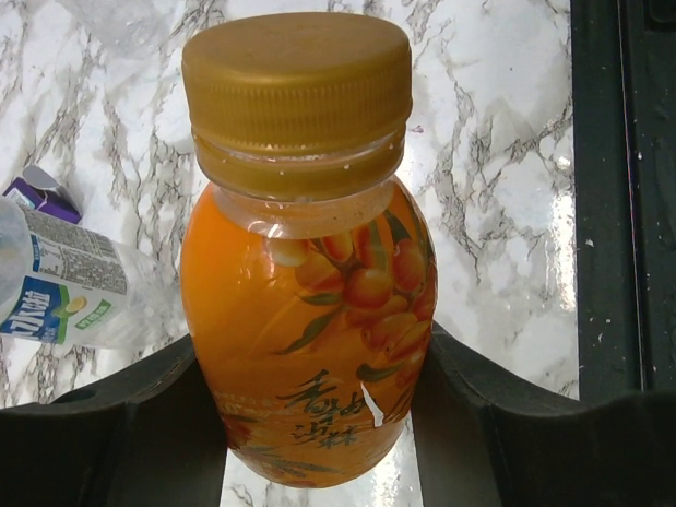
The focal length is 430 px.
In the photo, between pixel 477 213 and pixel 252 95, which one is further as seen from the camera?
pixel 477 213

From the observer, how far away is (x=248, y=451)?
11.0 centimetres

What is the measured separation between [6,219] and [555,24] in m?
0.38

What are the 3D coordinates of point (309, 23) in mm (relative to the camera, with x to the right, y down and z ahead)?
(-5, -42, 78)

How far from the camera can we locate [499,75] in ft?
1.06

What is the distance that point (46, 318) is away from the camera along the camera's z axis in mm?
236

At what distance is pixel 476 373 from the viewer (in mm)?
84

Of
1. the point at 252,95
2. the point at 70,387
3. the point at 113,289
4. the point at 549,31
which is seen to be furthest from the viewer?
the point at 70,387

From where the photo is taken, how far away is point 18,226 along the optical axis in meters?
0.22

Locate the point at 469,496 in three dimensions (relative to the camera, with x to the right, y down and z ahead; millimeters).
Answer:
(22, 41, 71)

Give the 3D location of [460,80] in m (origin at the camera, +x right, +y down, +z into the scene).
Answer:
(0.095, -0.134, 0.331)

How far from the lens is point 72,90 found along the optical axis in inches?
17.73

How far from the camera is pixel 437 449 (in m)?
0.09

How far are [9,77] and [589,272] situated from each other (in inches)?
24.09

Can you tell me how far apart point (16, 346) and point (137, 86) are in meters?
0.27

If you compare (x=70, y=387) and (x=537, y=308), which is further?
(x=70, y=387)

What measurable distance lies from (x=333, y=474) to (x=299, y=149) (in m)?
0.09

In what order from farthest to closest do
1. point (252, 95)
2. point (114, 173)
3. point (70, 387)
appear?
point (114, 173) > point (70, 387) > point (252, 95)

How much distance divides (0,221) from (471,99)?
12.11 inches

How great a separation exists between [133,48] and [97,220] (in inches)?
6.91

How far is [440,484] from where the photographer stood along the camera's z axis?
0.09 meters

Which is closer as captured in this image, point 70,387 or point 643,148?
point 643,148

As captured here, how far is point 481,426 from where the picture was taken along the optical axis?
0.206 ft
